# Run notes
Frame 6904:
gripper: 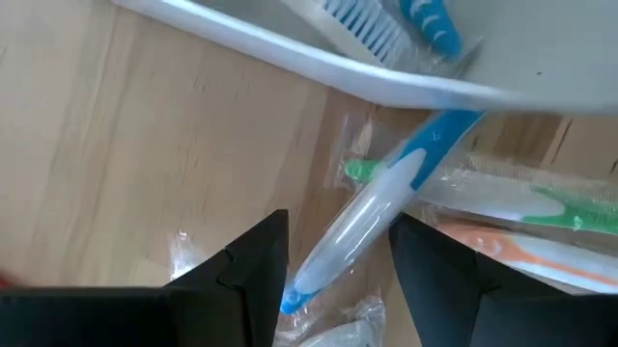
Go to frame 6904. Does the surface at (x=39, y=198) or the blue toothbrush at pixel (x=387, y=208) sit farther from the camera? My answer is the surface at (x=39, y=198).
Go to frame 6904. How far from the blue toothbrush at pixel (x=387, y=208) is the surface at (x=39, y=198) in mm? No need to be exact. It comes to 134 mm.
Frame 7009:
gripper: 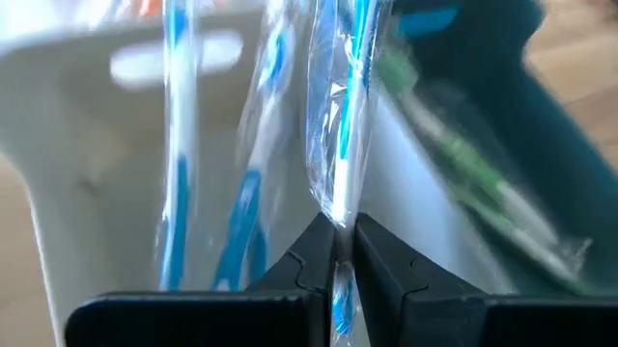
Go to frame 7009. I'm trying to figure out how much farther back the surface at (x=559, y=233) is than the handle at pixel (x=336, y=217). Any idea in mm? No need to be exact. The surface at (x=559, y=233) sits 104 mm further back.
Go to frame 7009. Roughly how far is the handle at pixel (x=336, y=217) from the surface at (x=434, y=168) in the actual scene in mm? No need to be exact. Just about 118 mm.
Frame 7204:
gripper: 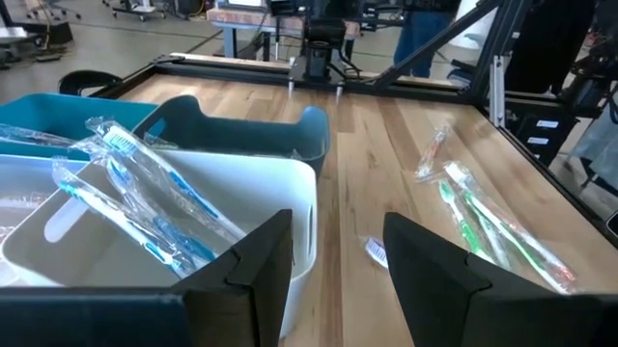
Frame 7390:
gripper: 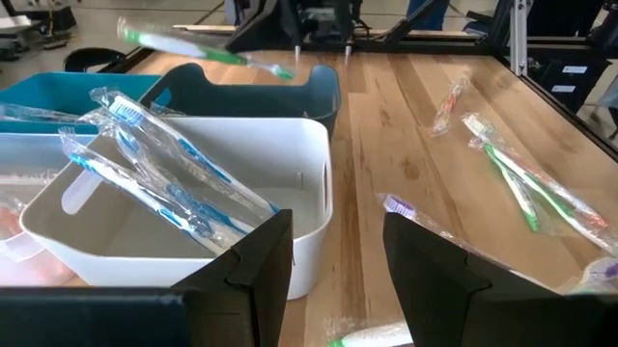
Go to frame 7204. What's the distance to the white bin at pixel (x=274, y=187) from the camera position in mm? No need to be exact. Roughly 297 mm from the viewpoint.
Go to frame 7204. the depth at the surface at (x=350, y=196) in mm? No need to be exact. Estimated at 393 mm.
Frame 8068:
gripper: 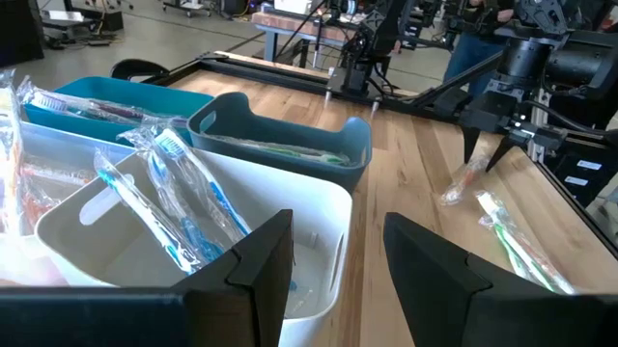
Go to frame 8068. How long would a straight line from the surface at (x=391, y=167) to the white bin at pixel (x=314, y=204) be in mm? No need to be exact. They're about 235 mm apart.
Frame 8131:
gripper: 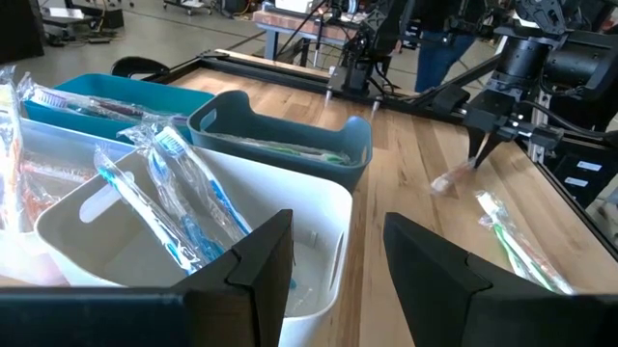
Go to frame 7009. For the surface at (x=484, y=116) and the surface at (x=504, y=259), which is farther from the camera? The surface at (x=484, y=116) is further away.
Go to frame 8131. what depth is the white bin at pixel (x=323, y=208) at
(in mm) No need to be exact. Depth: 293 mm.
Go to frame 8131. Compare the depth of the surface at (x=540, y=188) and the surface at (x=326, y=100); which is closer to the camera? The surface at (x=540, y=188), I think.
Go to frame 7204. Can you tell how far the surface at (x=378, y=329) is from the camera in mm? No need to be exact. About 249 mm.
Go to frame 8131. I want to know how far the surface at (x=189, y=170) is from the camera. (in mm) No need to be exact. Around 280 mm.
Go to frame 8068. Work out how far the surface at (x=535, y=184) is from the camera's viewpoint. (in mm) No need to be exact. 521 mm or so.
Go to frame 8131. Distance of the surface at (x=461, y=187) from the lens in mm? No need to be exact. About 473 mm from the camera.
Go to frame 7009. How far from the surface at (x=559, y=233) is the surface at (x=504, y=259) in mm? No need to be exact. My estimate is 47 mm.
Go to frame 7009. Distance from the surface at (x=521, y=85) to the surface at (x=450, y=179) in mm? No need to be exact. Straight line: 87 mm.
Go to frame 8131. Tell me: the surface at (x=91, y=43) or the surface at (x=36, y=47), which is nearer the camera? The nearer one is the surface at (x=36, y=47).
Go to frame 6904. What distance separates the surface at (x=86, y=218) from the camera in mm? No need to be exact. It's 122 mm away.
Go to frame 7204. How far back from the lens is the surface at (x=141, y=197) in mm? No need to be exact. 264 mm.
